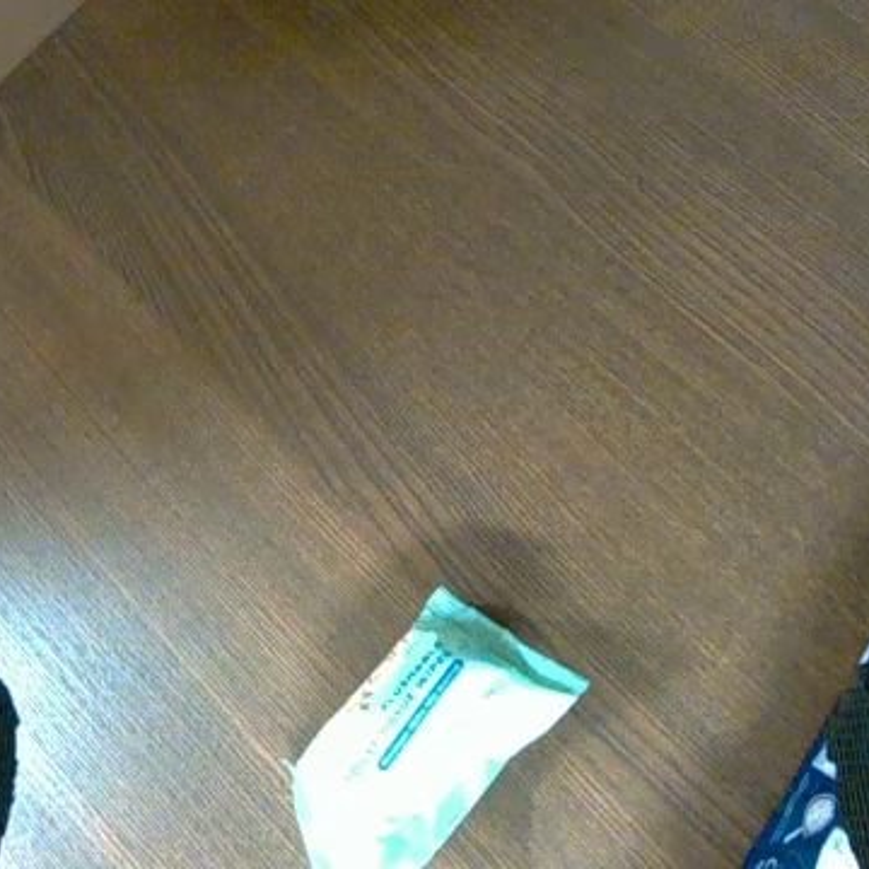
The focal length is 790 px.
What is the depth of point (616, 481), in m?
0.34
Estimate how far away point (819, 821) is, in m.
0.08
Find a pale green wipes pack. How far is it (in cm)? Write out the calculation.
Location: (464, 696)
Edges: (356, 694), (478, 796)
Span in the image = √((478 − 356)² + (796 − 694)²) = 159 px
True span ≈ 6.1 cm
Distance from the camera = focal length × true span ÷ span in the image = 790 × 6.1 ÷ 159 = 30.3 cm
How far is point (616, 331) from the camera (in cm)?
35.8
